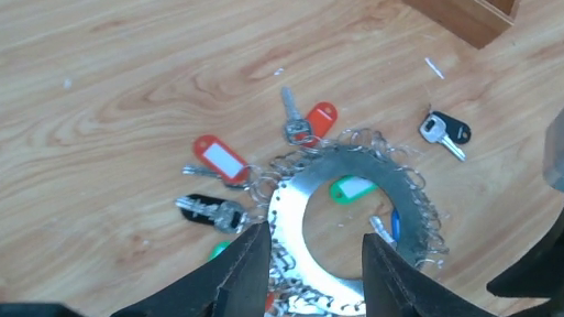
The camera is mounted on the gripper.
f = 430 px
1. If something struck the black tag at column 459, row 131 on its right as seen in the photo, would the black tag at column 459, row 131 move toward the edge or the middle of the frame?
The middle
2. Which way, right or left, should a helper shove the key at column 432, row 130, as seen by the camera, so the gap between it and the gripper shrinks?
Left
